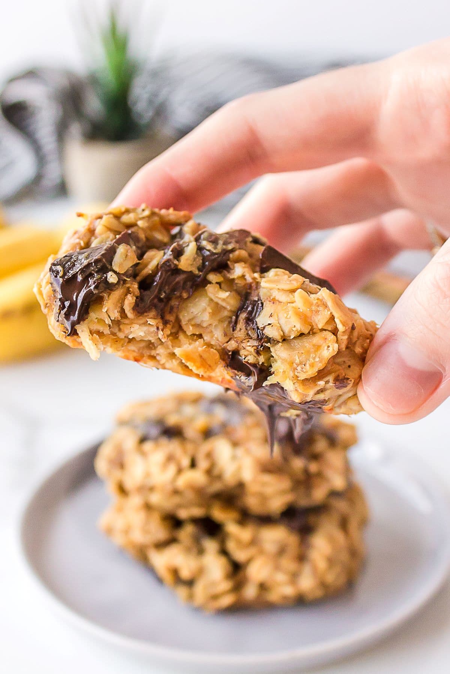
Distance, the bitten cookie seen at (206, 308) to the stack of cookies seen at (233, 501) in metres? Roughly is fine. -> 0.08m
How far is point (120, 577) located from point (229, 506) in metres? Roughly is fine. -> 0.04m
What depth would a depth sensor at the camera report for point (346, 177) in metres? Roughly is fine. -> 0.33m
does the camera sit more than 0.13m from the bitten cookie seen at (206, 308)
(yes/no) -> yes
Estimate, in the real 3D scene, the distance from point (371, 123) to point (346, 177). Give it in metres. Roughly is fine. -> 0.06m
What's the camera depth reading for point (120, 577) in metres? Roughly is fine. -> 0.30m
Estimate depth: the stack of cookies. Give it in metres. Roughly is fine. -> 0.30m
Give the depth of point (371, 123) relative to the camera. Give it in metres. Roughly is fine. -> 0.28m
